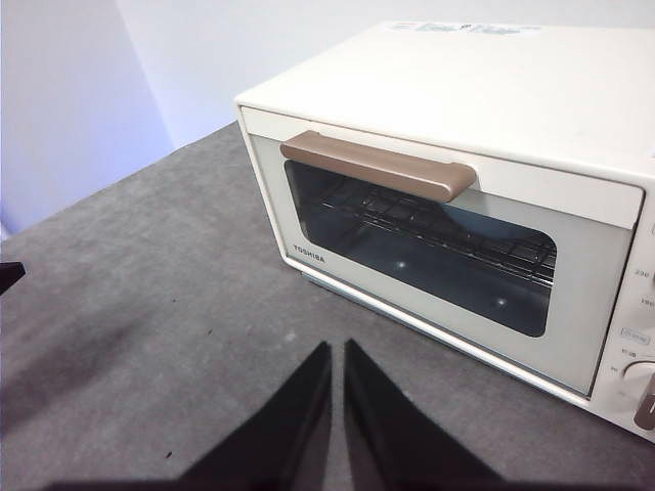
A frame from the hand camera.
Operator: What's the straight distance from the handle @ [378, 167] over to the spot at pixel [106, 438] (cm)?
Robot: 31.2 cm
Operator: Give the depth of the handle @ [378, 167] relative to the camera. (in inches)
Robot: 10.8 in
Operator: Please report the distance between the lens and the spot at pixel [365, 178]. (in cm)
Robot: 28.4 cm
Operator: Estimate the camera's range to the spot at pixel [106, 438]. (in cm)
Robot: 37.8 cm
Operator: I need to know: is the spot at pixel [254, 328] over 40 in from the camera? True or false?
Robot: false
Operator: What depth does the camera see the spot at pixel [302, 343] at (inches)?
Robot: 16.7 in
